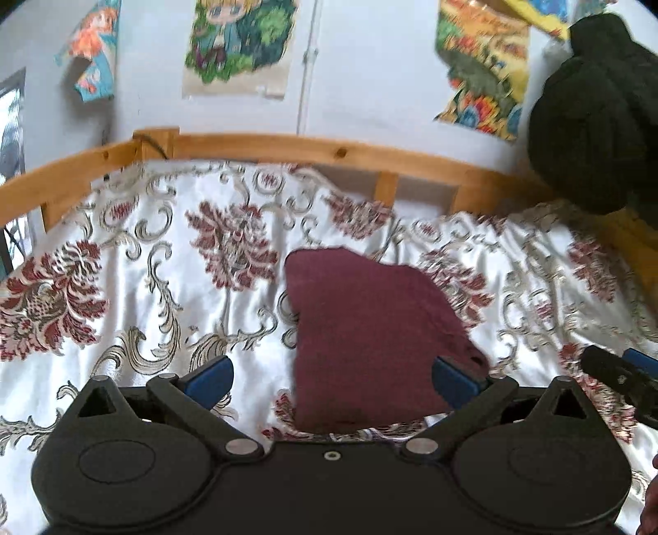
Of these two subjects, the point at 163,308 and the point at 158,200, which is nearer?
the point at 163,308

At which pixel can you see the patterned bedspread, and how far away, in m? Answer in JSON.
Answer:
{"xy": [135, 296], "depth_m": 0.294}

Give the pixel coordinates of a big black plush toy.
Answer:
(596, 111)

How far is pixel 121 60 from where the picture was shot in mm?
492

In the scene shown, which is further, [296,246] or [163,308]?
[296,246]

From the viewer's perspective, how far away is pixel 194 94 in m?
0.572

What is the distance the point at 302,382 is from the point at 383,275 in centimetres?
19.6

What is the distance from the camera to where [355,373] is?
11.22 inches

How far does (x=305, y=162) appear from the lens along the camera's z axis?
0.612 metres

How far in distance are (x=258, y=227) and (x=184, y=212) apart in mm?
126

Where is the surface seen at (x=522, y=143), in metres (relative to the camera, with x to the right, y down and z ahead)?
(0.493, -0.367, 0.630)

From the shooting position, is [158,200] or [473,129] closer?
[158,200]

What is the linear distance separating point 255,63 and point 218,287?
53.2 cm

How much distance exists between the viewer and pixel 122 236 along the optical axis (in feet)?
1.087

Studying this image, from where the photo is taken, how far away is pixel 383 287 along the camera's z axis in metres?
0.390

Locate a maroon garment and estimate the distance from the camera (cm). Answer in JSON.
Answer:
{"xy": [370, 333], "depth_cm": 32.1}

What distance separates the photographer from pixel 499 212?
2.157ft

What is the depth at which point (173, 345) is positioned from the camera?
290mm

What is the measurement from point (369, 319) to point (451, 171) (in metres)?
0.457

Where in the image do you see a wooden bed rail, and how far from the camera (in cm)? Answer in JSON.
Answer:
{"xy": [287, 150], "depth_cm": 59.9}

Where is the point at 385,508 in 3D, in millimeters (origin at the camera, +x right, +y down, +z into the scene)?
(9, 39, 43)
